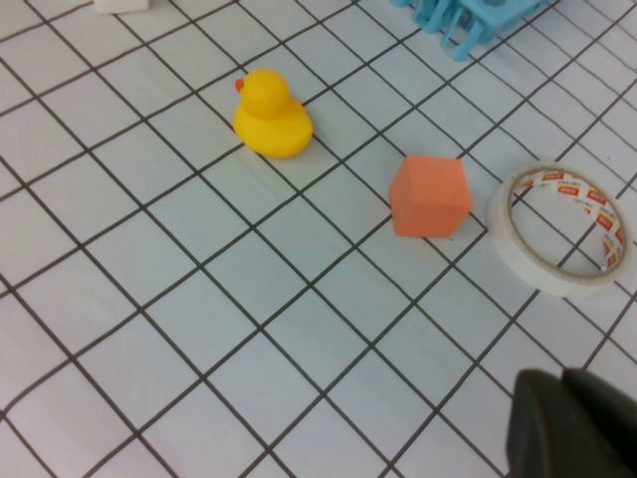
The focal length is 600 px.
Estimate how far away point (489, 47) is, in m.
0.49
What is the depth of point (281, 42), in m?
0.44
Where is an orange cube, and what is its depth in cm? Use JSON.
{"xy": [428, 195], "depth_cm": 35.3}
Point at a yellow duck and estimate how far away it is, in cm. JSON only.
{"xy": [271, 114], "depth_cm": 36.5}
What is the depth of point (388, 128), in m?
0.42
